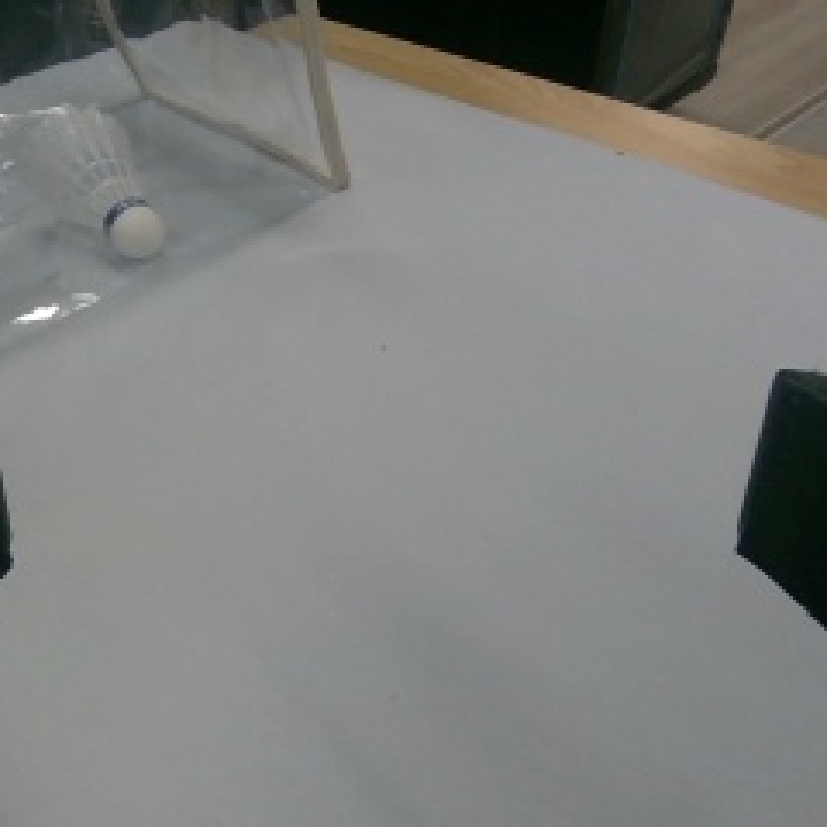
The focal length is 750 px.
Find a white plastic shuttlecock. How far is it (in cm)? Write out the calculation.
Pixel: (70, 149)
Edges: (59, 214), (127, 146)
Apparent size = √((127 − 59)² + (214 − 146)²) = 96 px
True size ≈ 4.9 cm
Distance = focal length × true size / apparent size = 750 × 4.9 / 96 = 38.3 cm
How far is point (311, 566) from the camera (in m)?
0.239
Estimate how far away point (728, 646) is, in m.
0.208
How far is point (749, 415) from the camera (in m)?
0.268
